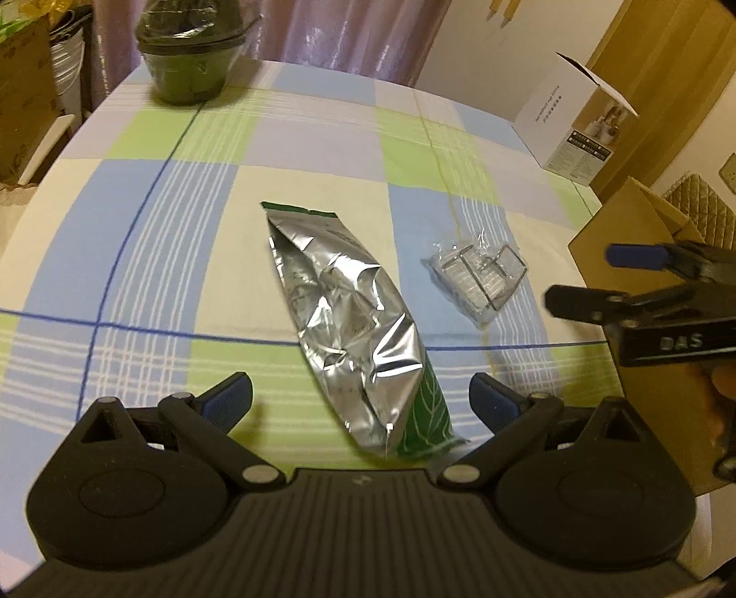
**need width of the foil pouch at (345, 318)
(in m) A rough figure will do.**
Around 0.07 m.

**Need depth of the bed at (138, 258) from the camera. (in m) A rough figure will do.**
Around 0.21 m.

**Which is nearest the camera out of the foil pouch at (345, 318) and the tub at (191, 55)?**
The foil pouch.

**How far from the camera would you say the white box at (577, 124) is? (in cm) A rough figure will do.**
Around 41 cm.

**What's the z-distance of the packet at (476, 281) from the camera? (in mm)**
Around 266 mm.

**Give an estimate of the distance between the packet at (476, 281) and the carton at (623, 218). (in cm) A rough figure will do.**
Around 21 cm.

